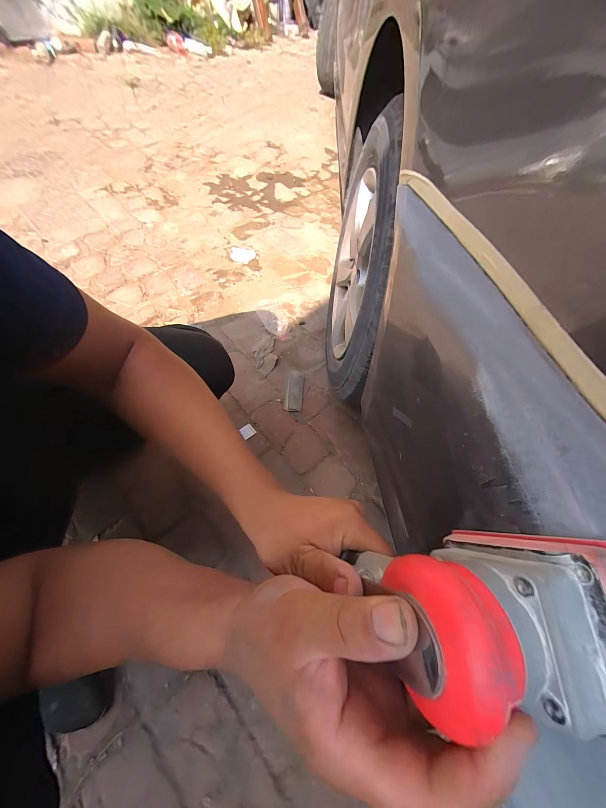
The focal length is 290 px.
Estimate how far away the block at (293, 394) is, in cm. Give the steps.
Edge pixels: (297, 370), (292, 413)
Physical size ≈ 13.3 cm
Size in the image = √((297 - 292)² + (413 - 370)²) = 43 px
Distance from the camera = focal length · physical size / size in the image = 290 · 13.3 / 43 = 89.7 cm
